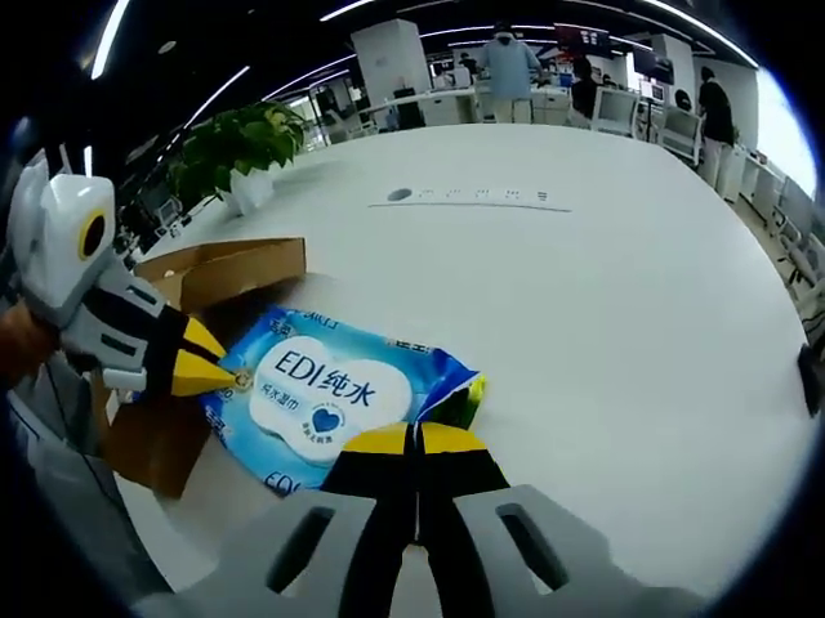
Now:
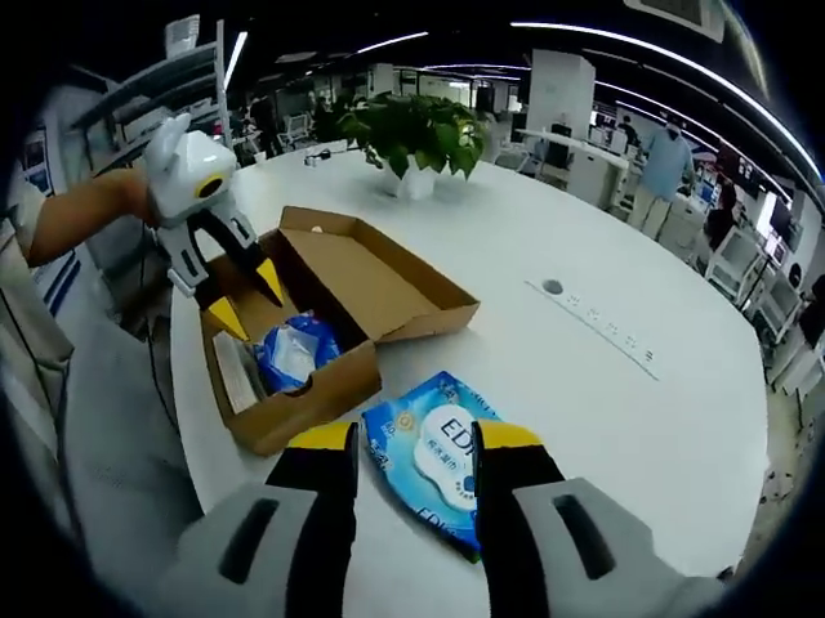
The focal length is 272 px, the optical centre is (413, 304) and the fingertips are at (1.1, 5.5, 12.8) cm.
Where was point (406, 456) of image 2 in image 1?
[246, 416]
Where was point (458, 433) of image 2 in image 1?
[295, 364]
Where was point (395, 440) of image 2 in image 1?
[232, 403]
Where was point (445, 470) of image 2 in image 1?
[286, 414]
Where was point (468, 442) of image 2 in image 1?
[311, 370]
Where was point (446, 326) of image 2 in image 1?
[273, 276]
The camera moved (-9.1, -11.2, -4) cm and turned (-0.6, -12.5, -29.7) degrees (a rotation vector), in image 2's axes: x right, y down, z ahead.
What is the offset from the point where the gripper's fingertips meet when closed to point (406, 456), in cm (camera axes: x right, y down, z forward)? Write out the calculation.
Same point in image 1: (246, 416)
Lens distortion: too large to triangulate
Estimated depth ≈ 20.3 cm
Right of the camera ≈ -0.6 cm
Down from the camera ≈ 12.8 cm
From the fingertips = (right, down, depth) - fingertips = (-0.6, 12.8, 20.3) - (1.1, 5.5, 12.8) = (-1.7, 7.3, 7.5) cm
Would closing now pinch that exact spot? no
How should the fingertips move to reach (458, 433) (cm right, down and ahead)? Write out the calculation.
Same point in image 1: (295, 364)
Lens distortion: too large to triangulate
Estimated depth ≈ 22.0 cm
Right of the camera ≈ 4.0 cm
Down from the camera ≈ 11.5 cm
From the fingertips = (right, down, depth) - fingertips = (4.0, 11.5, 22.0) - (1.1, 5.5, 12.8) = (2.9, 6.0, 9.2) cm
Would closing now pinch that exact spot? no
